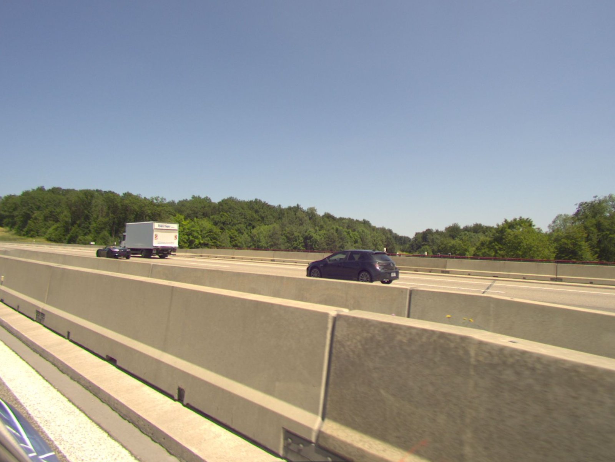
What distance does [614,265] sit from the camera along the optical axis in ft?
61.8

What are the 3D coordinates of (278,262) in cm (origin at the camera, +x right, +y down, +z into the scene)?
(-254, 272, 3410)

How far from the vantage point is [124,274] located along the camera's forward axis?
891 centimetres

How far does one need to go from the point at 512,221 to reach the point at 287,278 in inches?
2100

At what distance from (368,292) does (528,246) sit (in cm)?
4544

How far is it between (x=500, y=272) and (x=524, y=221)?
144 ft

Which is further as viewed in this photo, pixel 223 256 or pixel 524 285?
pixel 223 256

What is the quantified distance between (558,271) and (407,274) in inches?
436

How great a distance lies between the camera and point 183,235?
1444 inches

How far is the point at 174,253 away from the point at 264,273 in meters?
19.6

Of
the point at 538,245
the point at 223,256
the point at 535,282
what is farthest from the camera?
the point at 538,245

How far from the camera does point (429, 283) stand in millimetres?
13264

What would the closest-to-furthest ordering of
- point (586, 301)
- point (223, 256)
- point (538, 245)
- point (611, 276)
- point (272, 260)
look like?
point (586, 301), point (611, 276), point (272, 260), point (223, 256), point (538, 245)

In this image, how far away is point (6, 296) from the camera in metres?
7.96

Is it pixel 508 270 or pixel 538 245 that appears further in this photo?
pixel 538 245

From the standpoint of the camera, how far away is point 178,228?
36332 mm

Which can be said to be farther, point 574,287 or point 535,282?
point 535,282

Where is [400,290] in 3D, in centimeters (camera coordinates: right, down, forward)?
(357, 222, 1466)

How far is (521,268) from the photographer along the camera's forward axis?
2080cm

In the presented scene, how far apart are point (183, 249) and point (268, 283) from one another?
23.4 m

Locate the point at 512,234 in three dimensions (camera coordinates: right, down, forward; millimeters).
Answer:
(32615, 577, 59926)

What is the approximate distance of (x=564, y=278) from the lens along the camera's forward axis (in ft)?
63.4

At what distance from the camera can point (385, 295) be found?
505 inches
